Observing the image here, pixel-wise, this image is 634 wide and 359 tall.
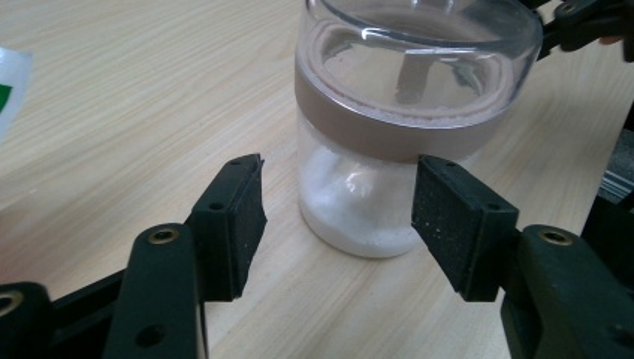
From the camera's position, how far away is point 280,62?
27.2 centimetres

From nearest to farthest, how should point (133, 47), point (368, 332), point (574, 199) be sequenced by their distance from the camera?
1. point (368, 332)
2. point (574, 199)
3. point (133, 47)

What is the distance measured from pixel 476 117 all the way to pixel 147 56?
0.27 meters

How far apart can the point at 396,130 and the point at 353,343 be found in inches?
3.76

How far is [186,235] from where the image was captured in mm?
70

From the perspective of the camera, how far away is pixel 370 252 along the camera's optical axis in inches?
6.45

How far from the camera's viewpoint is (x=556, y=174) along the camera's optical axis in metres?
0.21

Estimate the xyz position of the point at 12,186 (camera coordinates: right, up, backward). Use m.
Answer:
(-0.177, -0.004, -0.187)

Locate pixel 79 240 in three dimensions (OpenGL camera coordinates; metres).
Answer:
(-0.124, -0.032, -0.169)

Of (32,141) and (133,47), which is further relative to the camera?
(133,47)

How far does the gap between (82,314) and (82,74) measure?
0.26 m

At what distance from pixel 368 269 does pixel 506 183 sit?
10.8 centimetres

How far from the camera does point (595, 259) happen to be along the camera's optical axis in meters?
0.06

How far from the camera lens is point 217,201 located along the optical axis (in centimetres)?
7.8

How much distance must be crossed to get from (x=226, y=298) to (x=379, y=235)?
3.79 inches

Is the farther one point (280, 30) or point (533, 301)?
point (280, 30)

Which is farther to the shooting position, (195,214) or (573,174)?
(573,174)

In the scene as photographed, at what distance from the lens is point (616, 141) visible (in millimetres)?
227

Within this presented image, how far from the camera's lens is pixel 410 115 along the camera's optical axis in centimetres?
11.3

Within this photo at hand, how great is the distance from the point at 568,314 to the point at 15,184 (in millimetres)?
257

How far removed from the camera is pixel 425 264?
0.17 meters

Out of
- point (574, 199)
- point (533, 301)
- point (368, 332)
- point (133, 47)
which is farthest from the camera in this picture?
point (133, 47)

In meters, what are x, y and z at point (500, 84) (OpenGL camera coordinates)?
(0.065, 0.034, -0.114)
